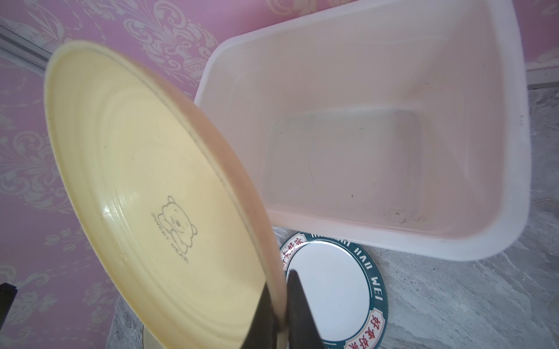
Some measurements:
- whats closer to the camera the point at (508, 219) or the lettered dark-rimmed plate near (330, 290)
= point at (508, 219)
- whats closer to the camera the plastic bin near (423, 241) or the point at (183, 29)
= plastic bin near (423, 241)
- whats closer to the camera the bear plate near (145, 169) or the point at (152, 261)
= bear plate near (145, 169)
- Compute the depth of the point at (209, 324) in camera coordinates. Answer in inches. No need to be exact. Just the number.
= 6
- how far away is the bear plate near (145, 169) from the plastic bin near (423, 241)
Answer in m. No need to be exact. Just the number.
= 0.20
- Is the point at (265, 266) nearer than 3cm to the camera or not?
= no
